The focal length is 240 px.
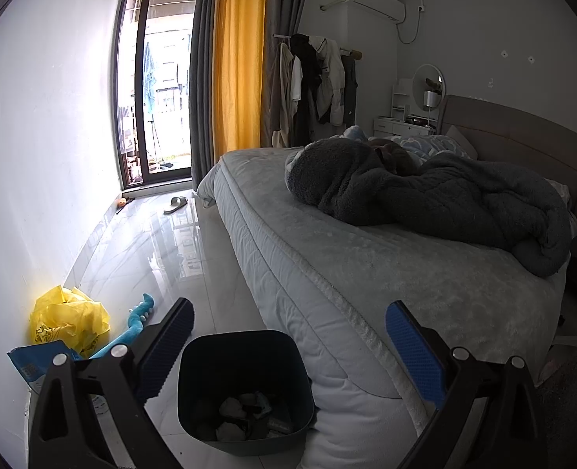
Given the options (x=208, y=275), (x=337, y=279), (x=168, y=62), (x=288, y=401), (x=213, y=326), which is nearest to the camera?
(x=337, y=279)

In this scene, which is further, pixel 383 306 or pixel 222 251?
pixel 222 251

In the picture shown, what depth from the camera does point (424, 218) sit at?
45.8 centimetres

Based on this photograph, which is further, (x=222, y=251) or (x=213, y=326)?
(x=222, y=251)

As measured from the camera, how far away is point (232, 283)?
973mm

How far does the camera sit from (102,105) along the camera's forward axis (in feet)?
4.213

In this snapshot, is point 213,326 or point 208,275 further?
point 208,275

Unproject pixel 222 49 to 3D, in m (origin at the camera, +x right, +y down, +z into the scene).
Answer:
(-0.515, -1.453, 1.433)

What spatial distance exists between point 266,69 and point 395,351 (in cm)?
207.1

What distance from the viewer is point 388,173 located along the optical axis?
1.507ft

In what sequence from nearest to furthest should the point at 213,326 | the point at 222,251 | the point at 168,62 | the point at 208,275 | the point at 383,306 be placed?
the point at 383,306, the point at 213,326, the point at 208,275, the point at 222,251, the point at 168,62

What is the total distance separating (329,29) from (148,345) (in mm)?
2701

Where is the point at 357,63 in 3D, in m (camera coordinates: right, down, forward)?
(0.722, -1.793, 2.001)

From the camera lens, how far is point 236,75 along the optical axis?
1.585m

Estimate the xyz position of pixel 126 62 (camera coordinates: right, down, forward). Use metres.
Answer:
(-1.463, -1.549, 1.379)

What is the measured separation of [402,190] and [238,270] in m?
0.790

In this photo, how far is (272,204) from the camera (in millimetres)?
600

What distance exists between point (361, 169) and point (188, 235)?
110.6 centimetres

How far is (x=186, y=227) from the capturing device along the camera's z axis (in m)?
1.384

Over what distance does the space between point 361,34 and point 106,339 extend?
10.363ft

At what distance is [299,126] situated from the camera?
1826mm

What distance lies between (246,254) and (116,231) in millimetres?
1281

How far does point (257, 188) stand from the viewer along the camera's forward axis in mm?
704
